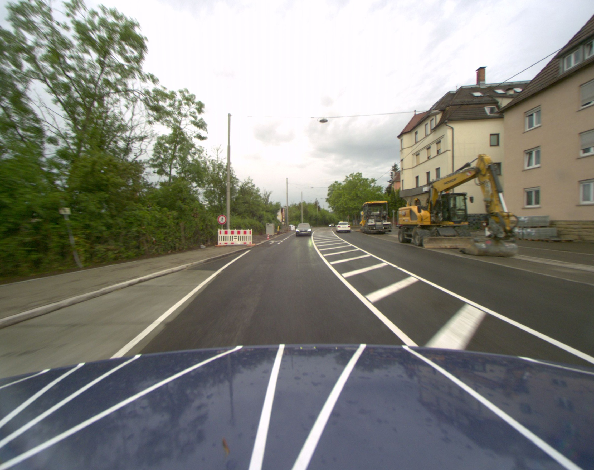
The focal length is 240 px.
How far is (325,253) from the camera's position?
1344 centimetres

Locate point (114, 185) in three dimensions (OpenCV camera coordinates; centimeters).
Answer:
(-620, -168, 767)

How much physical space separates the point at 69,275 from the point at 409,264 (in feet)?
38.1

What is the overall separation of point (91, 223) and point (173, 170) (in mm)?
9791

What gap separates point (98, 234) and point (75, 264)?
113 centimetres

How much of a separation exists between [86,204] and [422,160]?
3689cm

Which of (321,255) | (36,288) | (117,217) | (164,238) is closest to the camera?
(36,288)

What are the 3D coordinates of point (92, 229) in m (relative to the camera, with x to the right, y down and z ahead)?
(-6.73, -0.17, 7.45)

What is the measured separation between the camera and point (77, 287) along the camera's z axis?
5.87 metres

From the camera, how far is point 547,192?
16.9m

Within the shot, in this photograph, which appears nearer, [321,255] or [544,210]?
[321,255]

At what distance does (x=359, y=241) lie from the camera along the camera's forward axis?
20677 mm

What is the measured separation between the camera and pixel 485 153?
89.6 feet

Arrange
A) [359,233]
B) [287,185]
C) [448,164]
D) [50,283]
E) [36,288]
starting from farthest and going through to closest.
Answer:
[287,185]
[359,233]
[448,164]
[50,283]
[36,288]

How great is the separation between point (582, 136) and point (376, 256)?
47.8 ft

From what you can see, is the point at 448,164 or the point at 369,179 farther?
the point at 369,179

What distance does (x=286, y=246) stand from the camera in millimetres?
16419

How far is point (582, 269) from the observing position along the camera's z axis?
9.00 metres

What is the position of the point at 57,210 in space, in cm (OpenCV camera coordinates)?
(-716, -74, 666)

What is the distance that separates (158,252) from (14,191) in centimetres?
507

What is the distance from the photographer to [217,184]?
75.3 ft

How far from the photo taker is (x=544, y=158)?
1697cm

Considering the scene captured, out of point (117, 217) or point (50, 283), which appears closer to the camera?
point (50, 283)
